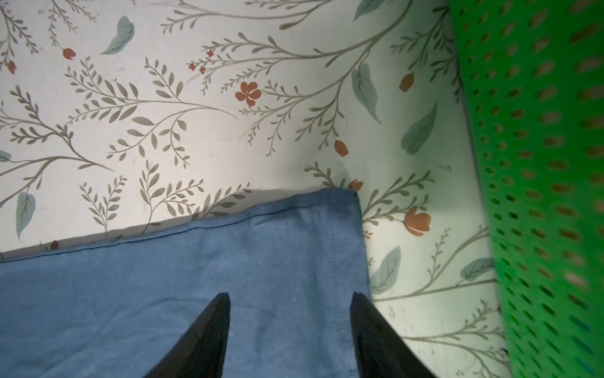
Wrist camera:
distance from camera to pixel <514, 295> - 10.6 cm
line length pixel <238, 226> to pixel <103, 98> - 12.0 cm
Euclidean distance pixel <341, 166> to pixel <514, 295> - 10.6 cm
